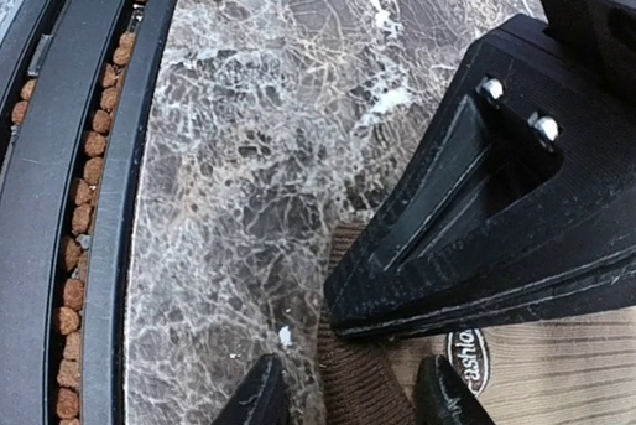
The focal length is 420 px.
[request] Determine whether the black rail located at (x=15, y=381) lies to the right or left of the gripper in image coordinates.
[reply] left
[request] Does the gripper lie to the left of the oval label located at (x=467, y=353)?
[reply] yep
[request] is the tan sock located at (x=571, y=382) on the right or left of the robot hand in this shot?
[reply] right
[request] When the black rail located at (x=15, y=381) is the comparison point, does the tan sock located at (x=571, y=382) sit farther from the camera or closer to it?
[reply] farther
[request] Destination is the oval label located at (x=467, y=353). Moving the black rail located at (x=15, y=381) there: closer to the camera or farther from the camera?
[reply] farther
